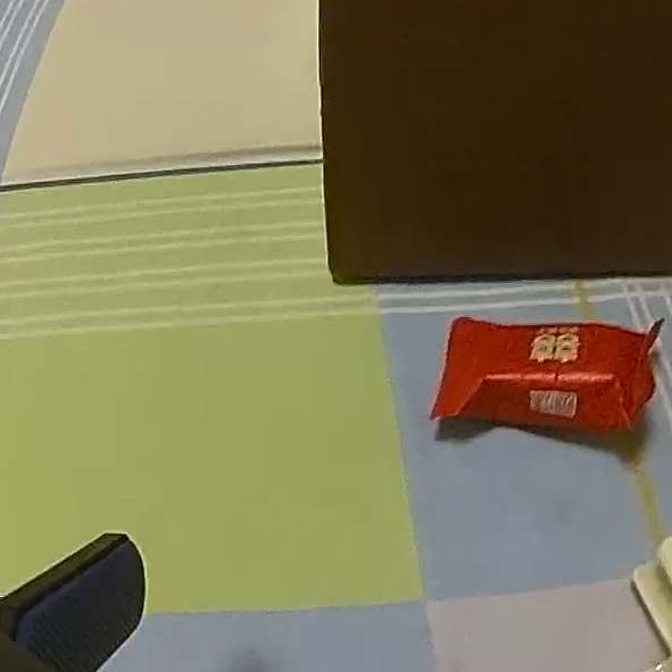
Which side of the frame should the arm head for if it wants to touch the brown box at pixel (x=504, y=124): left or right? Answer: right
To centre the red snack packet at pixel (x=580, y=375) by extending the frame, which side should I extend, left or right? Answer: right
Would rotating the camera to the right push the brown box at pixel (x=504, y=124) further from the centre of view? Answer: no
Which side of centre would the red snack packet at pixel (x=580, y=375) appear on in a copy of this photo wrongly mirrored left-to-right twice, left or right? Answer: right
